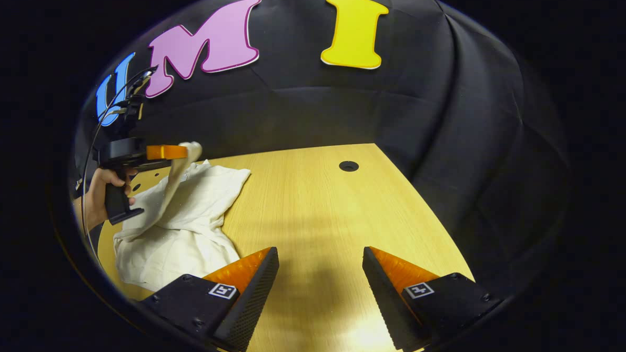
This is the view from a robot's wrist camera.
What is the range offset of pixel (338, 118) behind pixel (304, 245)? 230 millimetres.
I want to know how far pixel (245, 143) is from the camera. 511 millimetres.
Work out how far pixel (338, 118) is from pixel (389, 64). 268 millimetres.
How far are pixel (287, 93) and pixel (225, 91) from each other? 174 millimetres.
